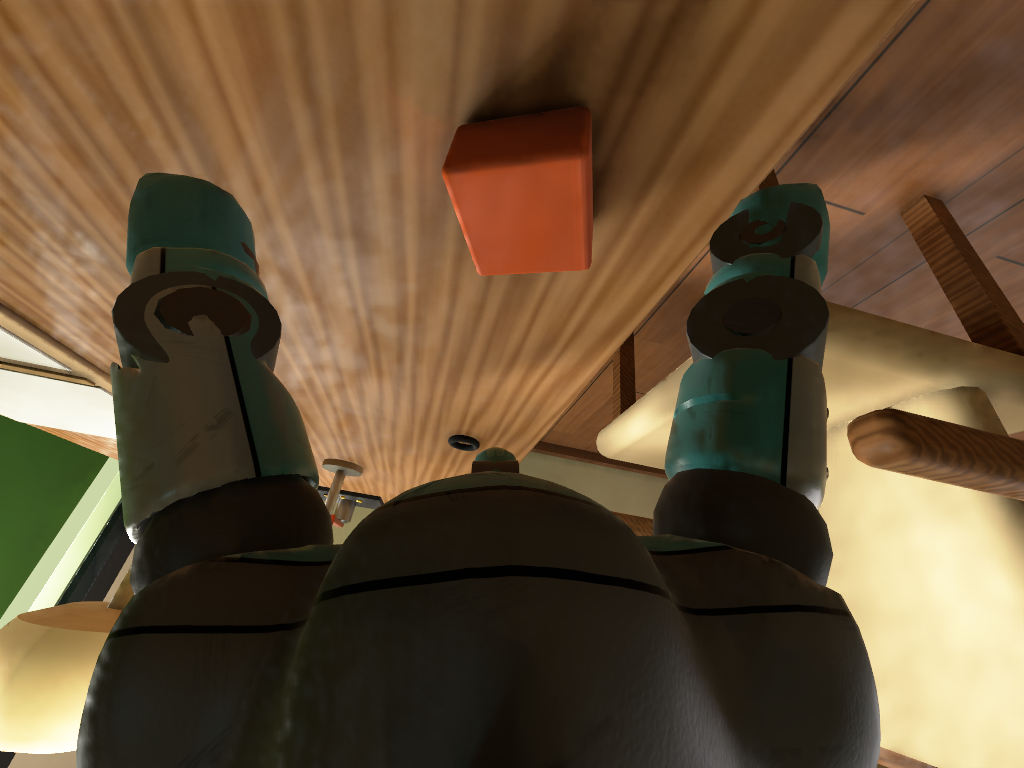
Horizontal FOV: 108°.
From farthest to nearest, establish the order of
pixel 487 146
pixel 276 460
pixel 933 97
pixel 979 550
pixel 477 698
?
pixel 933 97, pixel 979 550, pixel 487 146, pixel 276 460, pixel 477 698

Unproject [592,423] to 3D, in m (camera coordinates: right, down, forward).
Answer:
(0.453, 0.222, 2.123)

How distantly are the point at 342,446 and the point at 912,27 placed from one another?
112.5 centimetres

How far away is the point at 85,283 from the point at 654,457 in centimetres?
102.7

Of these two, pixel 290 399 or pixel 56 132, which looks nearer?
pixel 290 399

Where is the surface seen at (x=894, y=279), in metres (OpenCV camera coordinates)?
(1.056, -0.289, 1.042)

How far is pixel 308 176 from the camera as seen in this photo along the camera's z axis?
0.169 meters

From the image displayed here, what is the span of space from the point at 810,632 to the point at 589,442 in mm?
2401

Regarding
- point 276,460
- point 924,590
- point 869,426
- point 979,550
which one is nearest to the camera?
point 276,460

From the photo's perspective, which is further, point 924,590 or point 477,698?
point 924,590

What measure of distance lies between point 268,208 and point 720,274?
20.7 cm

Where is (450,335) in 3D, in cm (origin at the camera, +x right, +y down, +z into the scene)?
(-4.3, -3.4, 26.3)

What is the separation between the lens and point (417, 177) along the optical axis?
0.534 ft

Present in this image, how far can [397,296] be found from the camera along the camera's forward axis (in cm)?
23.4

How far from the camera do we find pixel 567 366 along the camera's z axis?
0.910 ft

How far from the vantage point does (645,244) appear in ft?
0.581

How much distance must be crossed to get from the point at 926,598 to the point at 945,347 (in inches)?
14.33

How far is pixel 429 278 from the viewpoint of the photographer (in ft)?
0.709

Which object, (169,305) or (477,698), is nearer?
(477,698)

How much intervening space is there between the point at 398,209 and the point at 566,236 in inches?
3.40

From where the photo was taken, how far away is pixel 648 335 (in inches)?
54.69

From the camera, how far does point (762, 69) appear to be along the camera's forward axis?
0.116m

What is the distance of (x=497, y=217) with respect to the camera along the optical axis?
0.140 m
